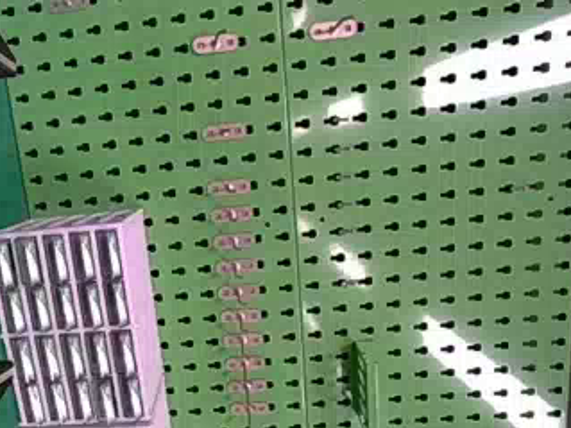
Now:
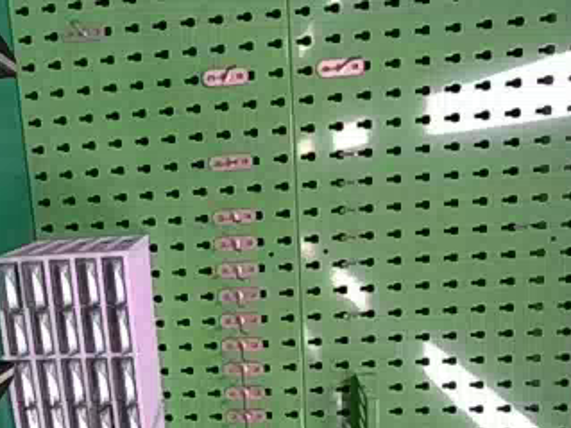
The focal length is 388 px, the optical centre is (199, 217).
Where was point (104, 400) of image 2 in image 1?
[104, 373]
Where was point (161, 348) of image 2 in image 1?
[160, 322]
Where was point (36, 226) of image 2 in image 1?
[29, 204]
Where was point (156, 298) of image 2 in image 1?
[153, 272]
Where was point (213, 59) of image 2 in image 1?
[203, 26]
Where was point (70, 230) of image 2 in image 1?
[63, 207]
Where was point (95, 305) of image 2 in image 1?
[91, 279]
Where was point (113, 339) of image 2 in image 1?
[111, 312]
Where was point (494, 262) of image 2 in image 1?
[492, 224]
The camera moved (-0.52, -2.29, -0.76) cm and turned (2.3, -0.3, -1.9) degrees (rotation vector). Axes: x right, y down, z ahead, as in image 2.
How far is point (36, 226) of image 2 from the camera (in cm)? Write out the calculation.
In image 1: (29, 204)
Lens distortion: small
Without the rotation = (29, 204) rotated by (-2.3, 0.3, 1.9) degrees = (32, 214)
Parallax in y = 214 - 226 = -12 px
Pixels from centre = 214 - 217 = -3 px
Depth = (focal length * move down - pixels from centre * move ahead) / parallax = (388 * (-2.29) - (-3) * (-0.76)) / (-12) = (-888.52 - 2.28) / (-12) = -890.8 / (-12) = 74.2 cm
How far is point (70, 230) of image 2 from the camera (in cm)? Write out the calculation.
In image 1: (63, 207)
Lens distortion: small
Without the rotation = (63, 207) rotated by (-2.3, 0.3, 1.9) degrees = (65, 218)
Parallax in y = 218 - 230 = -12 px
Pixels from centre = 218 - 217 = 1 px
Depth = (focal length * move down - pixels from centre * move ahead) / parallax = (388 * (-2.29) - 1 * (-0.76)) / (-12) = (-888.52 - (-0.76)) / (-12) = -887.76 / (-12) = 74.0 cm
